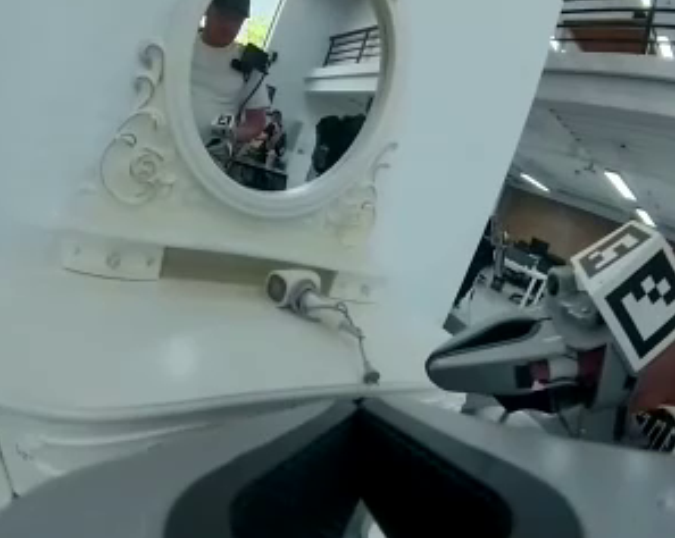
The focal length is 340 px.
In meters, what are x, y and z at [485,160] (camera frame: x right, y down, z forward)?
(0.513, -0.374, 1.092)

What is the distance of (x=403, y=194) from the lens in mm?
956

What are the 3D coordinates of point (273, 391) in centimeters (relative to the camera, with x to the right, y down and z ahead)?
(-8.9, 17.2, 46.6)

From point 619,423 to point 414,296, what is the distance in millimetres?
983

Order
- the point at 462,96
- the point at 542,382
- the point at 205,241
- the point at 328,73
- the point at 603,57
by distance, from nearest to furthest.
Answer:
the point at 542,382, the point at 205,241, the point at 328,73, the point at 462,96, the point at 603,57

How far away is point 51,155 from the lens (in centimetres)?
52.3

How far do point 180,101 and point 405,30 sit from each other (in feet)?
1.844

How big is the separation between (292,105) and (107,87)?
0.393 meters

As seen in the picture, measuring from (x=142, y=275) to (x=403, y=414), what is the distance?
0.610 meters

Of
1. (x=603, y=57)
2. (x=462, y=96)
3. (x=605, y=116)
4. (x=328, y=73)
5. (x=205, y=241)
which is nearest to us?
(x=205, y=241)

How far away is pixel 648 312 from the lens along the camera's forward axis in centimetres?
17.2

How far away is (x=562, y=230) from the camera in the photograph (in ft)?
17.185

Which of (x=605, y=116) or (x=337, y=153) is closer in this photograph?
(x=337, y=153)

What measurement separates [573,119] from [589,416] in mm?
4226

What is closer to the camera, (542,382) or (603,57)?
(542,382)

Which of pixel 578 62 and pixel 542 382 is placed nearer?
pixel 542 382

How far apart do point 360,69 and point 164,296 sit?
0.681 m

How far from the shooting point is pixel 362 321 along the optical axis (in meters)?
0.778

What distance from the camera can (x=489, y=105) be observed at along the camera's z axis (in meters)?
0.994

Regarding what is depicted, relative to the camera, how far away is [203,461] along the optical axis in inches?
2.87

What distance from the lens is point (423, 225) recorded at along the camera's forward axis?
1058 mm

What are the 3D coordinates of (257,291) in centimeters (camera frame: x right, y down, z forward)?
(-17.1, 5.0, 72.8)

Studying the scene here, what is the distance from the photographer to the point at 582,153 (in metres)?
3.738
